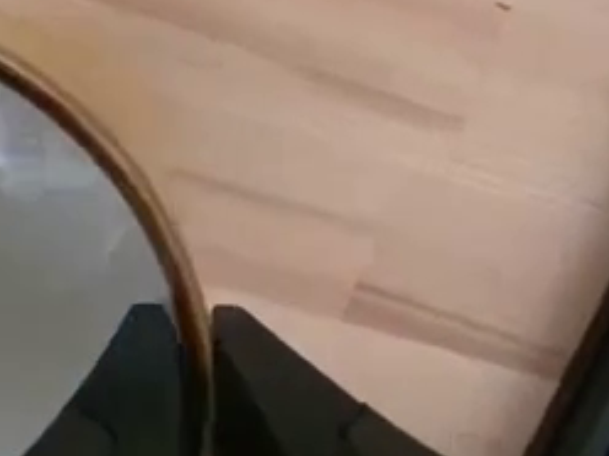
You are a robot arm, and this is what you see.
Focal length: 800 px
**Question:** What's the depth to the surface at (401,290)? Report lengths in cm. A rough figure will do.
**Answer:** The surface at (401,290) lies at roughly 24 cm from the camera.

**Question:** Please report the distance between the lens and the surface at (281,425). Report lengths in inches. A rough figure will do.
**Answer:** From the lens, the surface at (281,425) is about 3 in away.

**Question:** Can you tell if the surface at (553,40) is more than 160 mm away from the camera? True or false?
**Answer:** true

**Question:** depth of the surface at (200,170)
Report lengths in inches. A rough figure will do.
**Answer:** The camera is separated from the surface at (200,170) by 9 in.

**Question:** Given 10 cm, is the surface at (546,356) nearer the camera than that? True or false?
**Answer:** false

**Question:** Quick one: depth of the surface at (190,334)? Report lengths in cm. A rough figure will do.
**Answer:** Relative to the camera, the surface at (190,334) sits at a depth of 10 cm.

